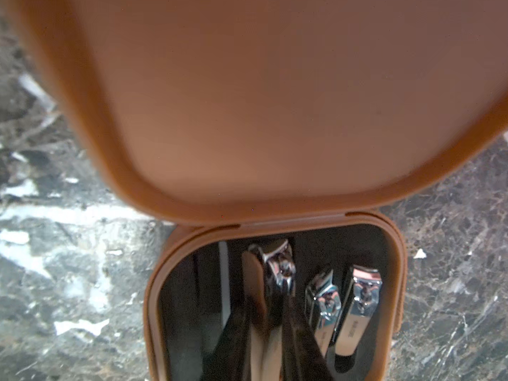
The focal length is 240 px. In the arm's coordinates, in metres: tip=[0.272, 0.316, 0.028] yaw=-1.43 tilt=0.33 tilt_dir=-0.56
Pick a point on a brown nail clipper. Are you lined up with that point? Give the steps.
Brown nail clipper: at (278, 265)
Where the gripper would land: (266, 310)
Error right in the image ≈ 0.004 m
Error up in the image ≈ 0.020 m
Image right, in the arm's axes = (cos(yaw), sin(yaw)) = (cos(-1.43), sin(-1.43)) = (0.140, -0.990)
Image up, in the arm's axes = (-sin(yaw), cos(yaw)) = (0.990, 0.140)
Move = error right · image right + error up · image up = 0.004 · (0.140, -0.990) + 0.020 · (0.990, 0.140) = (0.020, -0.001) m
New position = tip + move = (0.272, 0.316) + (0.020, -0.001) = (0.292, 0.315) m
Distance to move = √(0.020² + (-0.001)²) = 0.02002 m
Lined up (within 0.02 m)? 0.02002 ≥ 0.02, so no
